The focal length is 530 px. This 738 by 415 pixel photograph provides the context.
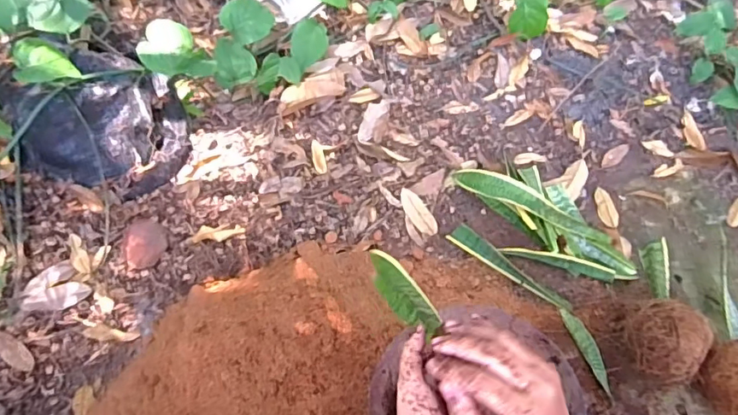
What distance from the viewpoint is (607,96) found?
1172 millimetres

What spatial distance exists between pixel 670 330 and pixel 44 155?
45.29 inches

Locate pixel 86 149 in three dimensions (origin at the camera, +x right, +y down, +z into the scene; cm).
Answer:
(-56.0, -11.6, 105.1)

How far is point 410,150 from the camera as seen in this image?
117.4 centimetres

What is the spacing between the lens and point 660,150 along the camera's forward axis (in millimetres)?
1125

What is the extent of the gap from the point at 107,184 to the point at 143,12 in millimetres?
590

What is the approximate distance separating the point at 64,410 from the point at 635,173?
115.9 centimetres

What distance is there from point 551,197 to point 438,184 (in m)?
0.230

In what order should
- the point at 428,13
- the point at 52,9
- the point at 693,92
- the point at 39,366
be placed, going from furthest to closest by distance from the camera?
the point at 428,13 > the point at 693,92 > the point at 52,9 > the point at 39,366

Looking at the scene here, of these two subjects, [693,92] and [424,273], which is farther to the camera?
[693,92]

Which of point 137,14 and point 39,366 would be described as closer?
point 39,366

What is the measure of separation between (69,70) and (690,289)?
1.164 m

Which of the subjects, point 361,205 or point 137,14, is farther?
point 137,14

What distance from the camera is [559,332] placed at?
35.32 inches

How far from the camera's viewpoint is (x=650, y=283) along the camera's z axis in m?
0.913

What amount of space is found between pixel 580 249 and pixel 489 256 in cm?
16.8

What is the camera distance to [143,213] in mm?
1067

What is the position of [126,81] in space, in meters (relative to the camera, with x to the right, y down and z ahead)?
(-0.486, -0.253, 1.063)

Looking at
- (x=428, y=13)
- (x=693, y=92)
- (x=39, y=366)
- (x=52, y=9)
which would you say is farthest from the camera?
(x=428, y=13)

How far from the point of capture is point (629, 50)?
4.043 feet

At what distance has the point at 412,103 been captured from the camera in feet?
3.986

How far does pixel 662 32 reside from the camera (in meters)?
1.267

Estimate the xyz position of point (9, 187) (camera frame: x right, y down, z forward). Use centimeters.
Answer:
(-68.6, -3.8, 101.2)
